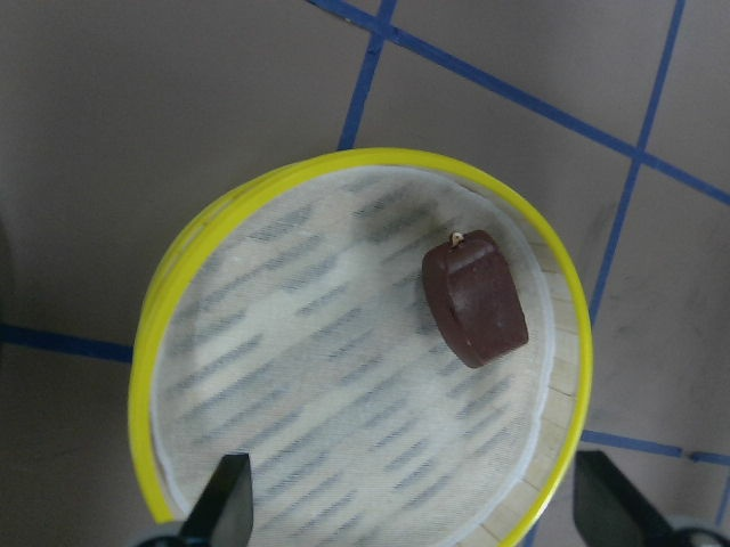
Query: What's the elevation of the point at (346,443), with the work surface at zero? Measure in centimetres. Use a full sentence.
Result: Relative to the work surface, the height of the point at (346,443) is 8.6 cm.
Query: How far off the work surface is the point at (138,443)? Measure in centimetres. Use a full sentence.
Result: Relative to the work surface, the height of the point at (138,443) is 12.0 cm.
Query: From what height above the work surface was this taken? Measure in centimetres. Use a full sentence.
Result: The camera is 32.9 cm above the work surface.
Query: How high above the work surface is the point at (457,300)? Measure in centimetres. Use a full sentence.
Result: The point at (457,300) is 11.1 cm above the work surface.
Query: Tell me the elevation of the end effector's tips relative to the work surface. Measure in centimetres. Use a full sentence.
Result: The tool tip's height over the work surface is 19.2 cm.
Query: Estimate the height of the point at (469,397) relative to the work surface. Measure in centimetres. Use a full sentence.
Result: Measured up from the work surface, the point at (469,397) is at 8.7 cm.
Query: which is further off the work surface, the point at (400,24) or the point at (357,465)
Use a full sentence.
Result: Of the point at (400,24) and the point at (357,465), the point at (357,465) is higher.
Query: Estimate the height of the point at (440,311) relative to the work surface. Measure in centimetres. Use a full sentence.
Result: Relative to the work surface, the height of the point at (440,311) is 10.1 cm.
